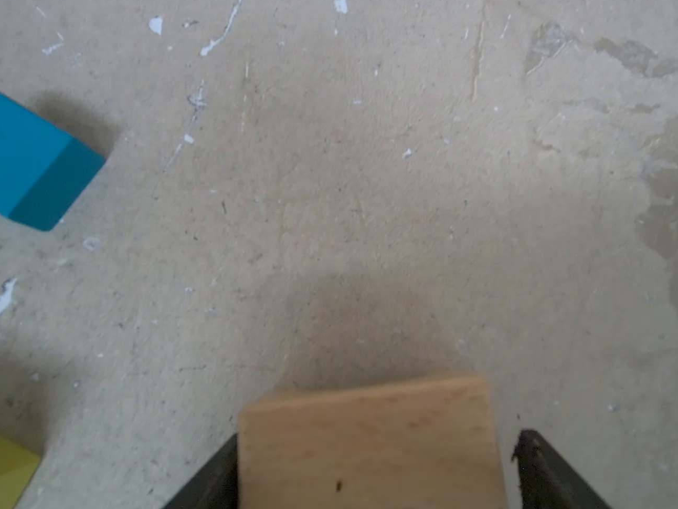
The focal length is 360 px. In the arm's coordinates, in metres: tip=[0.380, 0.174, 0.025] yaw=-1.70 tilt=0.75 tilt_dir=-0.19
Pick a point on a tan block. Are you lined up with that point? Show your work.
Tan block: pixel (370, 456)
Where the gripper would land if lowered vertically: (380, 454)
Gap right in the picture ≈ -0.002 m
Gap up in the picture ≈ 0.003 m
Picture right, in the arm's axes = (cos(yaw), sin(yaw)) = (cos(-1.70), sin(-1.70)) = (-0.129, -0.992)
Picture up, in the arm's axes = (-sin(yaw), cos(yaw)) = (0.992, -0.129)
Move = gap right × picture right + gap up × picture up = -0.002 × (-0.129, -0.992) + 0.003 × (0.992, -0.129) = (0.003, 0.002) m
Target = tip + move = (0.380, 0.174) + (0.003, 0.002) = (0.383, 0.176) m
Length of the move = √(0.003² + 0.002²) = 0.004 m
Lined up (within 0.02 m)? 0.004 < 0.02, so yes
